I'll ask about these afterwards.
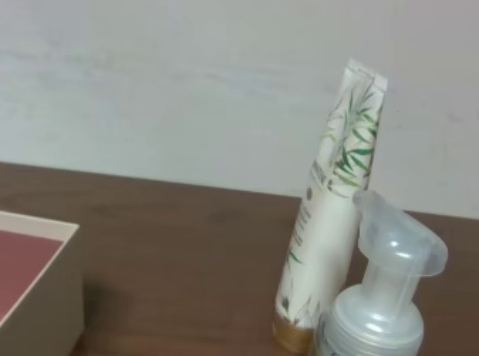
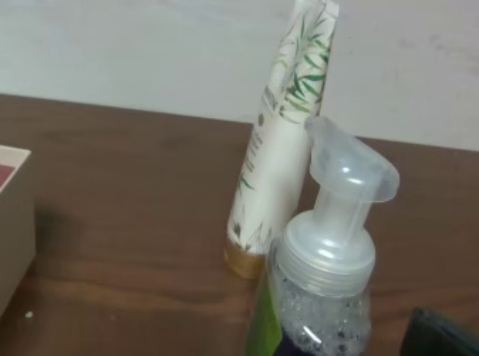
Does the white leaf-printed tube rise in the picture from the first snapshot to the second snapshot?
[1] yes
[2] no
[1]
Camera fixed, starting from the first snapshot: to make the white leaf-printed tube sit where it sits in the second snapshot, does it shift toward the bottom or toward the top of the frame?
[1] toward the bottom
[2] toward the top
[2]
